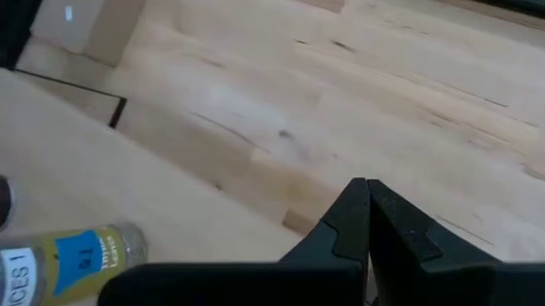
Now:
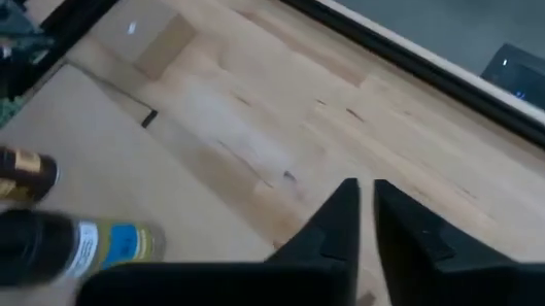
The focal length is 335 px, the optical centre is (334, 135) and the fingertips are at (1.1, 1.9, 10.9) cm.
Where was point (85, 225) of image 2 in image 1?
[10, 252]
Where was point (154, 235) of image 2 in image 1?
[128, 238]
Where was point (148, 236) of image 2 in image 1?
[119, 241]
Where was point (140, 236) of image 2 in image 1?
[106, 244]
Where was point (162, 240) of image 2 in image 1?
[141, 242]
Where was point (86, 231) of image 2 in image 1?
[14, 258]
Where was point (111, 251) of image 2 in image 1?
[63, 271]
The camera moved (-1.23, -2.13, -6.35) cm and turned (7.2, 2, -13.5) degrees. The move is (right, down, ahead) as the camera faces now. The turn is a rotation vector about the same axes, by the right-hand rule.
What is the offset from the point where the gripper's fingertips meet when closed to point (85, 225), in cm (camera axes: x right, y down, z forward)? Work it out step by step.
In image 1: (10, 252)
Lens distortion: small
With the camera's turn undone = (10, 252) rotated by (-7.2, -2, 13.5) degrees = (-52, 218)
Parallax in x = -52 - 85 = -137 px
Pixels from centre = -52 - 334 = -386 px
Depth = (focal length * move right - pixels from centre * move ahead) / parallax = (335 * (-1.23) - (-386) * (-6.35)) / (-137) = (-412.05 - 2451.1) / (-137) = -2863.15 / (-137) = 20.9 cm
Right of the camera: about -15.8 cm
Down from the camera: about 5.7 cm
From the fingertips = (right, down, depth) - fingertips = (-15.8, 5.7, 20.9) - (1.1, 1.9, 10.9) = (-16.9, 3.8, 10.0) cm
Would the fingertips close on that exact spot? no
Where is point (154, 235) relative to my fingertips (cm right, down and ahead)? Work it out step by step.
In image 1: (128, 238)
Lens distortion: small
With the camera's turn undone = (128, 238) rotated by (-7.2, -2, 13.5) degrees = (78, 232)
Parallax in x = 78 - 154 = -76 px
Pixels from centre = 78 - 334 = -256 px
Depth = (focal length * move right - pixels from centre * move ahead) / parallax = (335 * (-1.23) - (-256) * (-6.35)) / (-76) = (-412.05 - 1625.6) / (-76) = -2037.65 / (-76) = 26.8 cm
Right of the camera: about -14.6 cm
Down from the camera: about 8.1 cm
From the fingertips = (right, down, depth) - fingertips = (-14.6, 8.1, 26.8) - (1.1, 1.9, 10.9) = (-15.7, 6.2, 15.9) cm
Would the fingertips close on that exact spot? no
